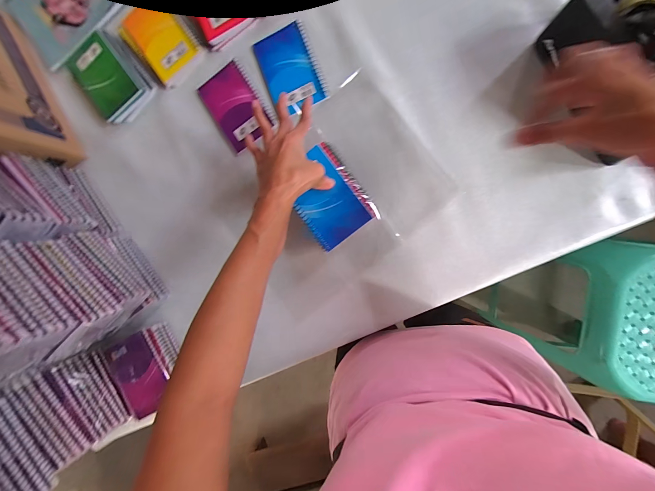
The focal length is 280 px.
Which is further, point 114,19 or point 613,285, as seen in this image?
point 613,285

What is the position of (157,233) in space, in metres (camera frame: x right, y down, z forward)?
(-0.311, -0.023, 0.519)

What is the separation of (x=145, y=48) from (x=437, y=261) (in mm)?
597

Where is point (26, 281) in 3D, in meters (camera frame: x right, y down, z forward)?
(-0.350, 0.042, 0.330)

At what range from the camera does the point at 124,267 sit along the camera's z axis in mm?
451

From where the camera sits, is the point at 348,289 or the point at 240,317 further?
the point at 348,289

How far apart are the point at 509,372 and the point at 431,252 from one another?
184mm

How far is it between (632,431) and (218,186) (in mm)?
1648

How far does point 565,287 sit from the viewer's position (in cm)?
115.5

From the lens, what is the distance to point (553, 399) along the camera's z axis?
288 mm

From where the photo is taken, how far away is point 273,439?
1485mm

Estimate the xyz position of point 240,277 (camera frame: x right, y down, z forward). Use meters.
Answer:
(-0.086, 0.032, 0.280)

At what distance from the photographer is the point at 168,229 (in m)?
0.518

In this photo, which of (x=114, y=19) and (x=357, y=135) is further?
(x=114, y=19)

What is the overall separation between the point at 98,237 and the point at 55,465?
0.316 metres

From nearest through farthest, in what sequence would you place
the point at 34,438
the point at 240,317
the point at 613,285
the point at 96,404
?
the point at 240,317 → the point at 34,438 → the point at 96,404 → the point at 613,285

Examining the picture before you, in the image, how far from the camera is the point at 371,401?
321 millimetres

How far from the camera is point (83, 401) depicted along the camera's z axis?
1.446 ft

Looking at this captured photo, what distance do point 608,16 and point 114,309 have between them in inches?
27.09

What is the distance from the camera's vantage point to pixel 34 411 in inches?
15.48

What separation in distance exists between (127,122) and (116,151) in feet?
0.182

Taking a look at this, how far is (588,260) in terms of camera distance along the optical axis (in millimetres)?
647

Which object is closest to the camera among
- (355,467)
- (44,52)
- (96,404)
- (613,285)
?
(355,467)
